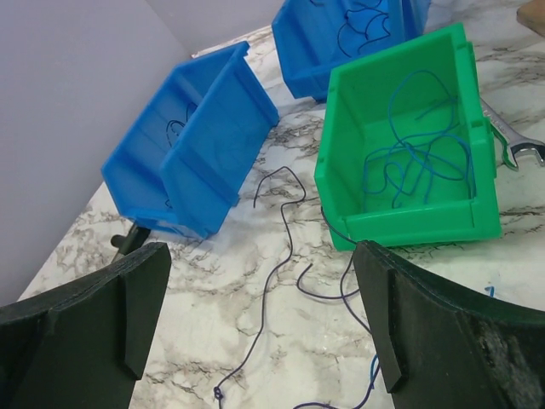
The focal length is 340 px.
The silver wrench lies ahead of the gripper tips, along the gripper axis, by 133 mm.
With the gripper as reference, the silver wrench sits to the right.
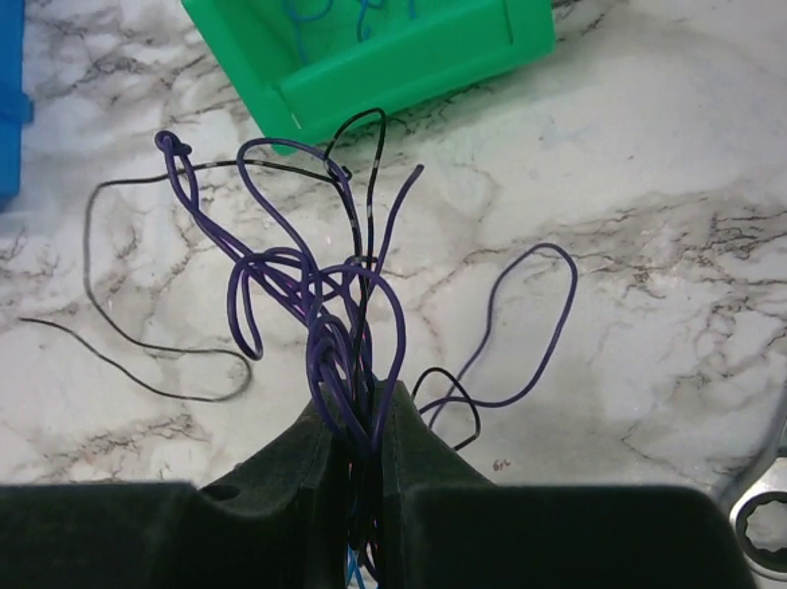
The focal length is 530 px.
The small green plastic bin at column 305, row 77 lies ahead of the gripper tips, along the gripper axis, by 125 mm.
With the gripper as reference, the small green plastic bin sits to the left.
